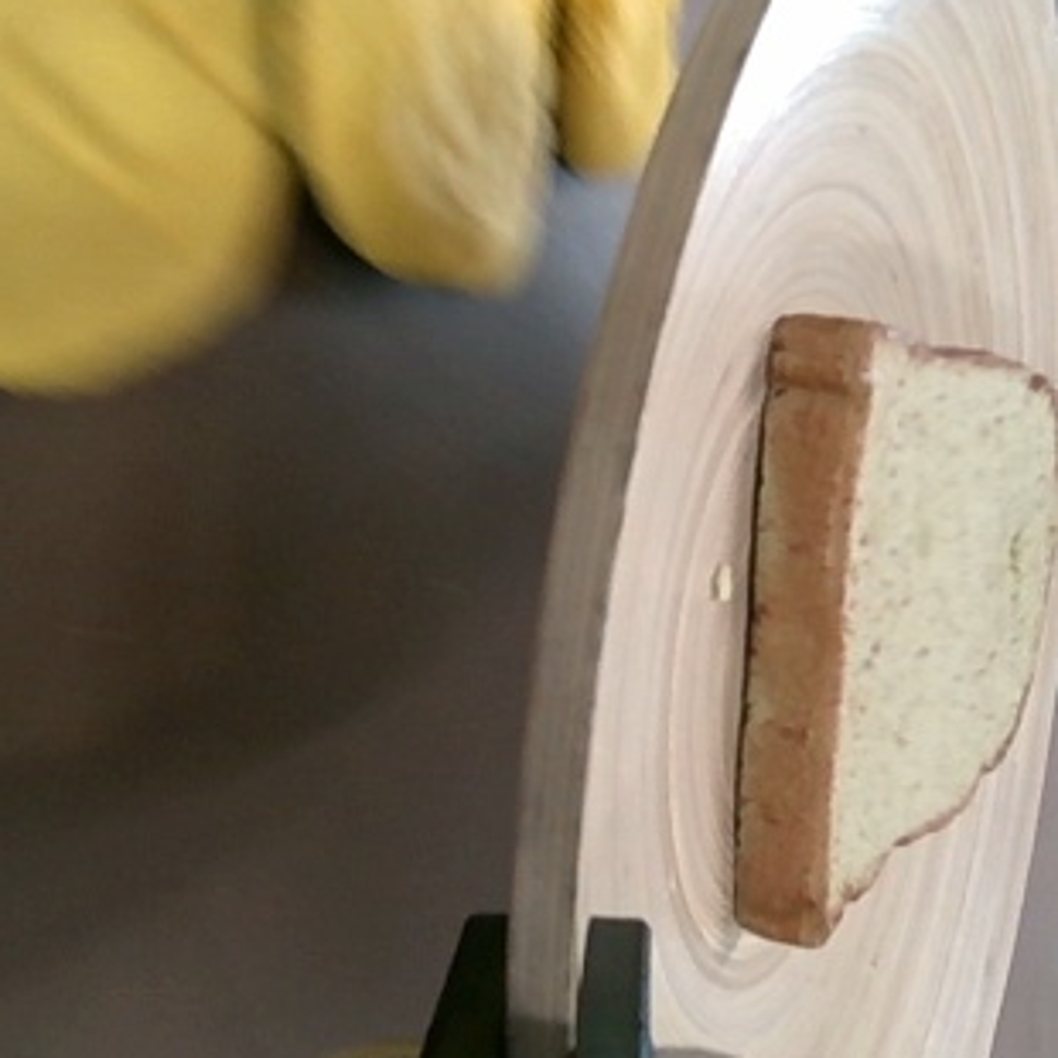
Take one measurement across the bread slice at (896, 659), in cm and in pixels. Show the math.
True size ≈ 9.8 cm
Endpoints: (882, 864), (919, 347)
Size in pixels = √((919 - 882)² + (864 - 347)²) = 518 px
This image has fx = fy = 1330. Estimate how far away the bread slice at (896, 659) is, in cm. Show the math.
Depth = focal length · true size / size in pixels = 1330 · 9.8 / 518 = 25.2 cm
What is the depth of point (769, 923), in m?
0.235
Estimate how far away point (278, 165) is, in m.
0.241
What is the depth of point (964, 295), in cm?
27.6
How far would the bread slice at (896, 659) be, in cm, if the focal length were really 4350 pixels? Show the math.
Depth = focal length · true size / size in pixels = 4350 · 9.8 / 518 = 82.3 cm
